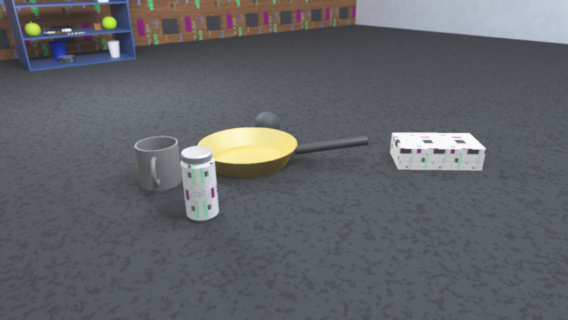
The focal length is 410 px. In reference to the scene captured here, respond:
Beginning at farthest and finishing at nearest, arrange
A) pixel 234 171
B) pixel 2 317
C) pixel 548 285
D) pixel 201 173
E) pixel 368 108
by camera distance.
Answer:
pixel 368 108 → pixel 234 171 → pixel 201 173 → pixel 548 285 → pixel 2 317

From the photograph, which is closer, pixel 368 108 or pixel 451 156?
pixel 451 156

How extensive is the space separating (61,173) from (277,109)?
706mm

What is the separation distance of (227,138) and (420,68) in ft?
4.358

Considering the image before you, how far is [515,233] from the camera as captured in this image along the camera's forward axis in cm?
71.8

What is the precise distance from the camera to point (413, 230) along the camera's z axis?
731 mm

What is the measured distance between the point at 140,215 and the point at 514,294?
2.087ft

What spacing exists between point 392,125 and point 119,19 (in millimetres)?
1897

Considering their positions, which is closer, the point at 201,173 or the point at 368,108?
the point at 201,173

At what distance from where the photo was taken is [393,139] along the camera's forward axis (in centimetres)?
101.3

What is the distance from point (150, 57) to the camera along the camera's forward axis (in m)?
2.439

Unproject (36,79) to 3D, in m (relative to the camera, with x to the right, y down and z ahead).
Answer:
(-1.151, -0.376, 1.924)

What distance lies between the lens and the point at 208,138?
3.443 feet

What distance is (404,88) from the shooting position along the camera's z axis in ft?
5.496

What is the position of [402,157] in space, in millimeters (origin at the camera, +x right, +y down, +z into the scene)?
(273, -5, 950)

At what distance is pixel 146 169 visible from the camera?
0.863m

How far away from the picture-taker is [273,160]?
91.5 cm

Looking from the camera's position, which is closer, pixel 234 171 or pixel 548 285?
pixel 548 285

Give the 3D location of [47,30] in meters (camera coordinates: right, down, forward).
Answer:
(-1.336, -0.728, 2.337)

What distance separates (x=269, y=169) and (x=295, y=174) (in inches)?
2.47

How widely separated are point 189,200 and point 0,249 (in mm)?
316

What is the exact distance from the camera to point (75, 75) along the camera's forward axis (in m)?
1.994

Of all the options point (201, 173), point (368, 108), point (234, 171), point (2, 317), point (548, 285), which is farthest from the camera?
point (368, 108)
